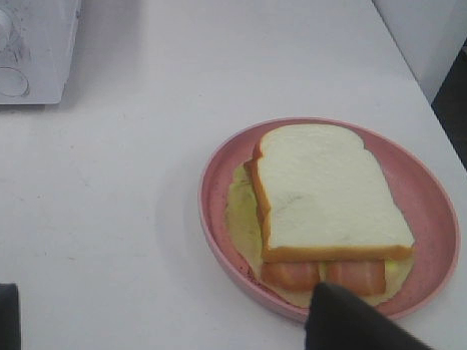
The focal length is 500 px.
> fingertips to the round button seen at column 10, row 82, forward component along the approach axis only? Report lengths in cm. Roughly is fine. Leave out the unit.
40
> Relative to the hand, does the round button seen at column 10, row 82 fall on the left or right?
left
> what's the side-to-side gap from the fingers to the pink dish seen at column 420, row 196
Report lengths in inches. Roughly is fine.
9 right
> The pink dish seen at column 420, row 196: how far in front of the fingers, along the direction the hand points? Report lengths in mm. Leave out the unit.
297
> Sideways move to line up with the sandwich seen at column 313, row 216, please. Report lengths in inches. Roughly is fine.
5 right
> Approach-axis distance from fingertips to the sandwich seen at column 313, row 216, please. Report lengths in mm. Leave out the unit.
245
